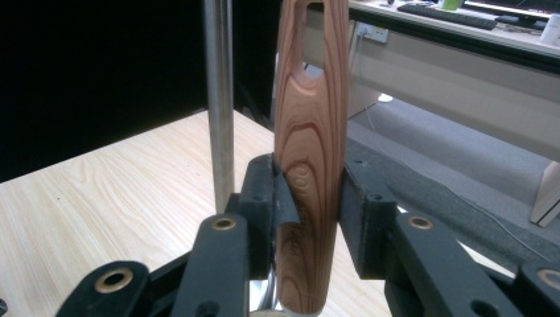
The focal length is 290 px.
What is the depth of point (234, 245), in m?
0.063
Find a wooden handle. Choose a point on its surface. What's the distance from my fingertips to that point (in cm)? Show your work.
Where the fingertips would meet: at (302, 180), depth ≈ 11.2 cm
Wooden handle: at (312, 98), depth ≈ 8.6 cm
Forward = object depth − fingertip depth = 8.6 − 11.2 = -2.6 cm
Right of the fingertips ≈ 0.1 cm
Down from the fingertips ≈ -2.6 cm
Distance = √(forward² + right² + down²) = √((-2.6)² + 0.1² + (-2.6)²) = 3.7 cm
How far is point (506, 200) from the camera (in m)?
1.112
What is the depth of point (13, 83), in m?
0.824
